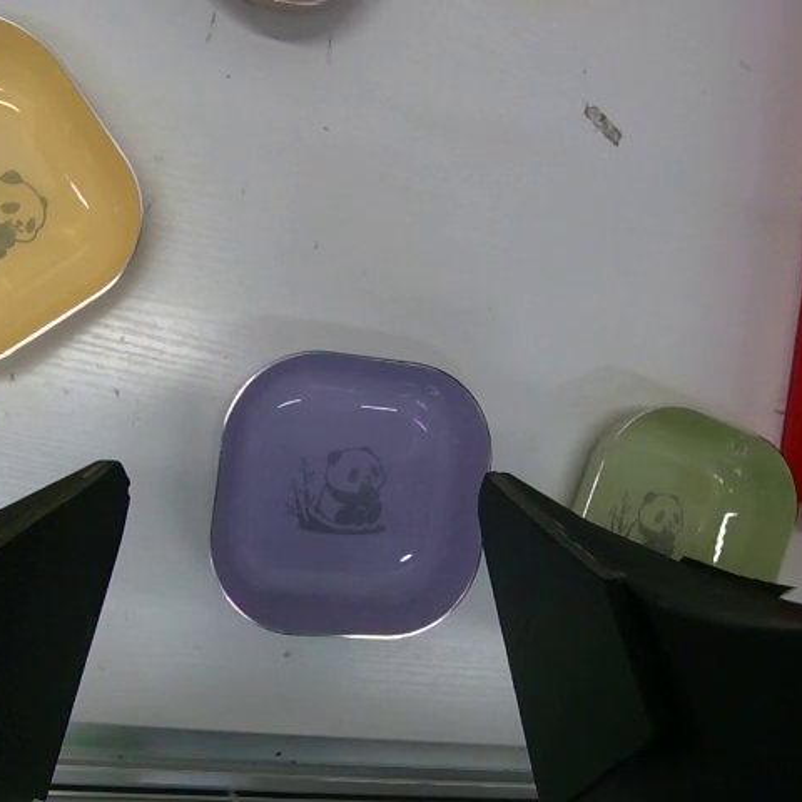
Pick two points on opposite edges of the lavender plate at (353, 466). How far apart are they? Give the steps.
True size ~ 14.6 cm
Edge pixels: (337, 633), (363, 358)
Apparent size = sqrt((363 - 337)**2 + (633 - 358)**2) = 276 px
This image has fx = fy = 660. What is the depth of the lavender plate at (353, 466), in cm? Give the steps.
Depth = focal length * true size / apparent size = 660 * 14.6 / 276 = 34.9 cm
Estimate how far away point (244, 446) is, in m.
0.35
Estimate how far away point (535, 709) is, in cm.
10.9
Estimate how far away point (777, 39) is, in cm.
42.5
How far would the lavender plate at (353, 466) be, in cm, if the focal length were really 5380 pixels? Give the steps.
Depth = focal length * true size / apparent size = 5380 * 14.6 / 276 = 284.6 cm
